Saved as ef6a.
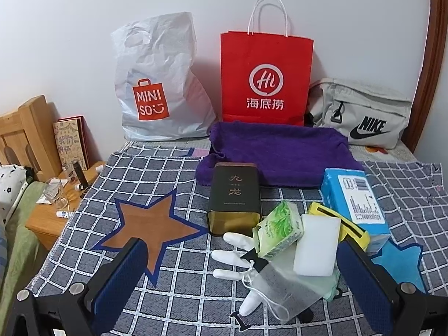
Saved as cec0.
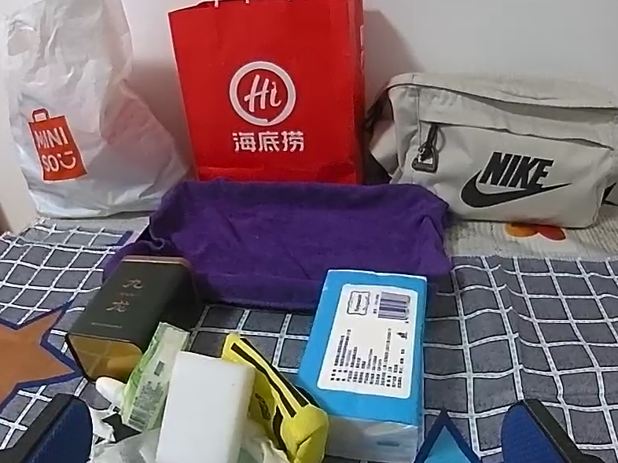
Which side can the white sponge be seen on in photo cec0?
left
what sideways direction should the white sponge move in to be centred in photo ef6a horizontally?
left
